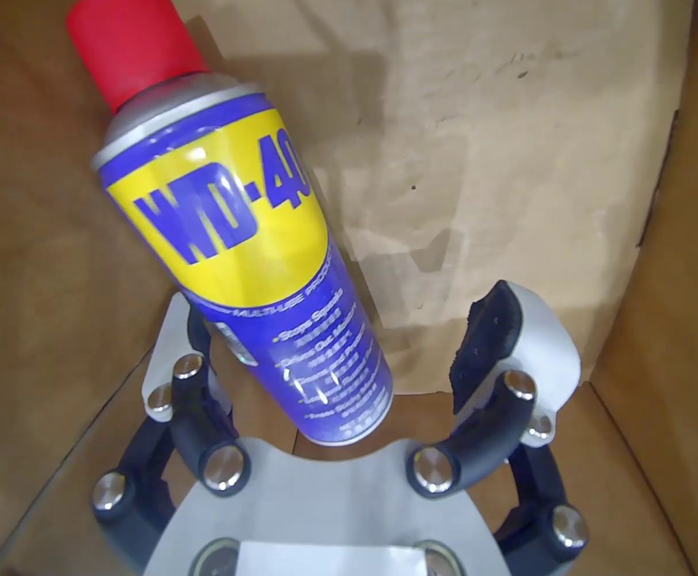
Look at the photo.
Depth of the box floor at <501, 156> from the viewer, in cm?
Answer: About 11.4 cm
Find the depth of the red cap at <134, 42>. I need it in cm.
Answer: About 6.5 cm
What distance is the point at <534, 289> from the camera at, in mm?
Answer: About 153 mm
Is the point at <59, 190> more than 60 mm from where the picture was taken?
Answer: Yes
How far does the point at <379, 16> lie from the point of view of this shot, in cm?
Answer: About 9.0 cm
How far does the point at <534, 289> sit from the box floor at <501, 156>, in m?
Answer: About 0.079 m
